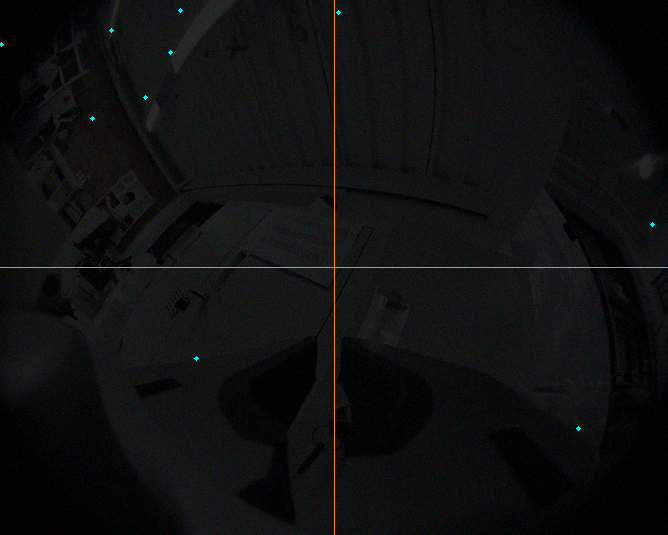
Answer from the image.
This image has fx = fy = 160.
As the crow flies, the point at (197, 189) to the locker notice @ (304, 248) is 157.9in.
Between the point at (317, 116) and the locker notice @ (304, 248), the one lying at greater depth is the point at (317, 116).
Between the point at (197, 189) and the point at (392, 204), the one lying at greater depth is the point at (197, 189).
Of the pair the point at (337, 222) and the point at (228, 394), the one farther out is the point at (337, 222).
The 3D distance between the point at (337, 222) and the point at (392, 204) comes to 36.8in.
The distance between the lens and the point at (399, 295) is 8.5in.
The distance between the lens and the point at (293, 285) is 9.9in.
